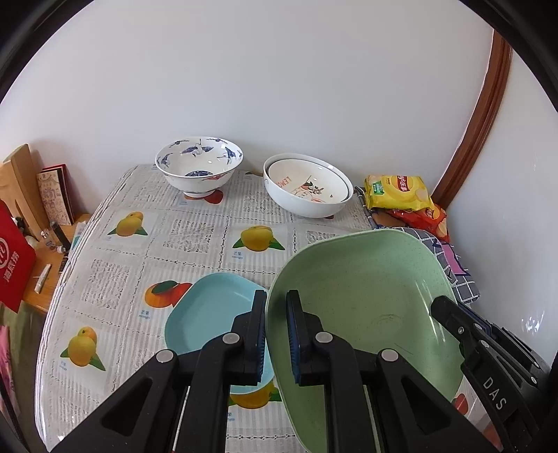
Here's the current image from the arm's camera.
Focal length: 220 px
Question: Which of point (338, 150) and point (352, 111) is at the front, depth-wise?
Answer: point (352, 111)

Question: Which of point (313, 171) and point (315, 330) is at the front, depth-wise?
Answer: point (315, 330)

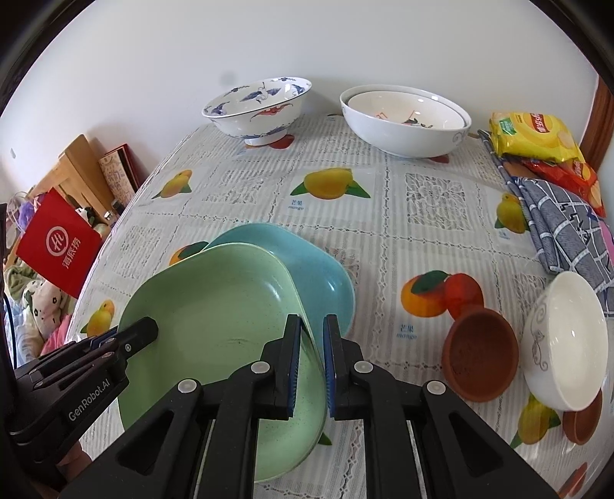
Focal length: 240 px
Question: Which of point (173, 100) and point (499, 300) is at the front, depth-wise?
Answer: point (499, 300)

Question: Which of point (389, 202) and point (164, 336) is at the front, depth-wise?
Answer: point (164, 336)

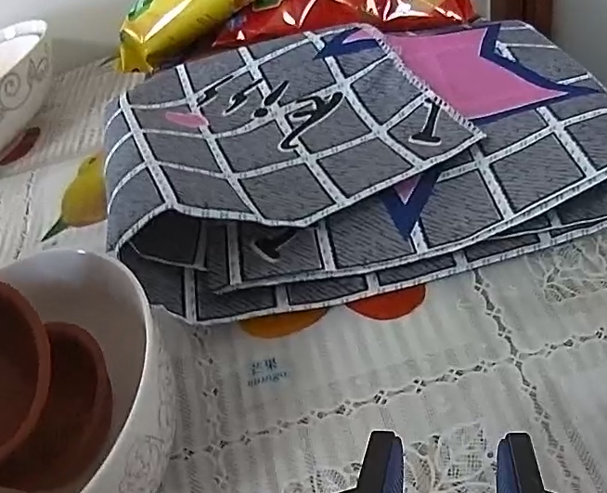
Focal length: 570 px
Question: Which of point (319, 467) and point (387, 133) is at the front, depth-wise?
Answer: point (319, 467)

Question: Which of point (122, 484) and point (197, 93) is at the front, depth-wise?
Answer: point (122, 484)

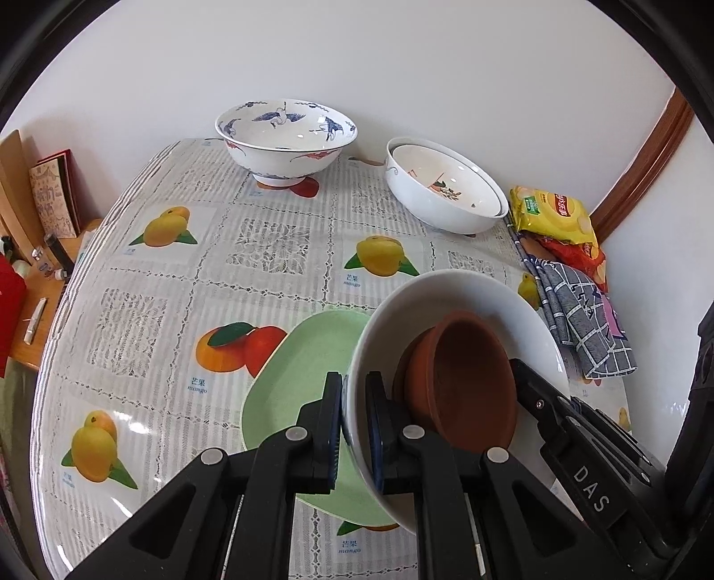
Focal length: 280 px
Question: Which of point (281, 84) and point (470, 490) is at the front, depth-wise?
Answer: point (470, 490)

Question: Which of point (327, 97) and point (162, 279) is at the front, depth-wise?
Answer: point (162, 279)

